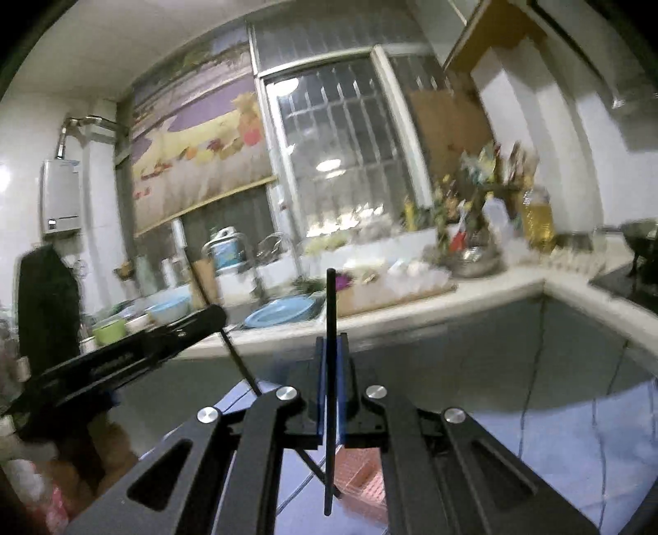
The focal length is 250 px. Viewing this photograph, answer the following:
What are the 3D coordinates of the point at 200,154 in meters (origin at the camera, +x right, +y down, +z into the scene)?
(-0.759, -0.739, 1.201)

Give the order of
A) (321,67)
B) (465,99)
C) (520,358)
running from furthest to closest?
(321,67) → (465,99) → (520,358)

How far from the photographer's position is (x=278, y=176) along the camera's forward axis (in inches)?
48.24

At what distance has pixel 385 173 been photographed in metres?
1.32

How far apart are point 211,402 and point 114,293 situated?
1.17m

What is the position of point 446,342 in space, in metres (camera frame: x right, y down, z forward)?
(0.342, 0.183, 0.677)

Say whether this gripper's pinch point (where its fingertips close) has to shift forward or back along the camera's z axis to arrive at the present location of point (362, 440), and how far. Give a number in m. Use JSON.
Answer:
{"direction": "back", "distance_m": 0.070}

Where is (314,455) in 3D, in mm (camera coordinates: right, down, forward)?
(-30, 322, 385)

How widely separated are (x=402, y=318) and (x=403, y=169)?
39.25 inches

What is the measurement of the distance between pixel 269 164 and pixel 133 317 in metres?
1.13

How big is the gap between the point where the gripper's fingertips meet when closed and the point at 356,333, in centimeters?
57.8

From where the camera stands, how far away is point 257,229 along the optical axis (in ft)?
4.26

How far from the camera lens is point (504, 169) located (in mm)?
868

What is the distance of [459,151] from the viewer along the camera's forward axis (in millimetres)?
922

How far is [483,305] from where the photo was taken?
640 millimetres

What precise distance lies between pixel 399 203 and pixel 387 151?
0.32 metres

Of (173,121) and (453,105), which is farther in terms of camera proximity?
(173,121)

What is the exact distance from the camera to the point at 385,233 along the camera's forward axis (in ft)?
3.89

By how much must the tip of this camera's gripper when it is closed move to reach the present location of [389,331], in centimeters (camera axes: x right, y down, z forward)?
(16.2, 10.5, 55.4)

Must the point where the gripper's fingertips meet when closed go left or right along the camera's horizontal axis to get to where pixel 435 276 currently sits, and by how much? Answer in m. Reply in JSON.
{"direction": "right", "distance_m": 0.340}

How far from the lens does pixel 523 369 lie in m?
0.68

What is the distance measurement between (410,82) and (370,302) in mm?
1410

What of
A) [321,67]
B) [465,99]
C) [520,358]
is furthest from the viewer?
[321,67]

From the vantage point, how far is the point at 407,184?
1316 mm

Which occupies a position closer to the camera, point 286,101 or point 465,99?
point 465,99

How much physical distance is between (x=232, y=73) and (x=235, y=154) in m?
0.61

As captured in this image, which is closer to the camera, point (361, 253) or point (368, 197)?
point (361, 253)
